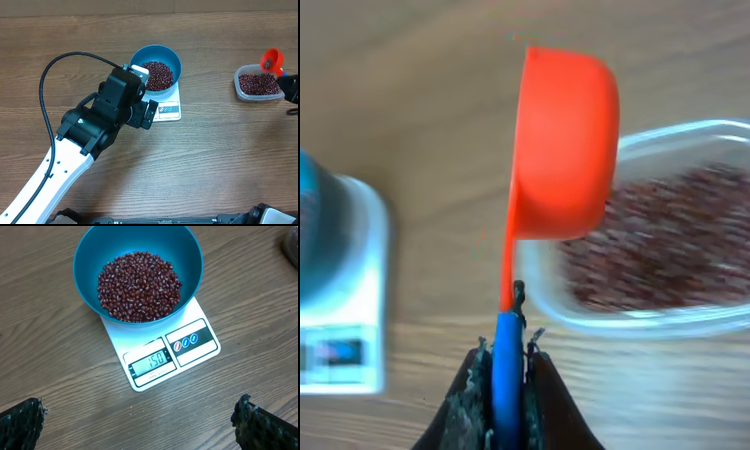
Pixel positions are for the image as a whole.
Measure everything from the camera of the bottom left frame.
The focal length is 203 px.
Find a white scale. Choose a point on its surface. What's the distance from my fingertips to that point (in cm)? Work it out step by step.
Where the fingertips would meet: at (139, 410), depth ≈ 9.5 cm
White scale: at (171, 350), depth ≈ 31.4 cm
Forward = object depth - fingertip depth = 31.4 - 9.5 = 21.9 cm
Right of the fingertips ≈ 4.8 cm
Down from the fingertips ≈ -1.5 cm
Distance = √(forward² + right² + down²) = √(21.9² + 4.8² + (-1.5)²) = 22.5 cm
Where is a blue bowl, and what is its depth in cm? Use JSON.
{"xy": [137, 272], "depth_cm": 31.1}
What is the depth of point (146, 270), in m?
0.312
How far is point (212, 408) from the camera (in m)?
0.308
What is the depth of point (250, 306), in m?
0.346
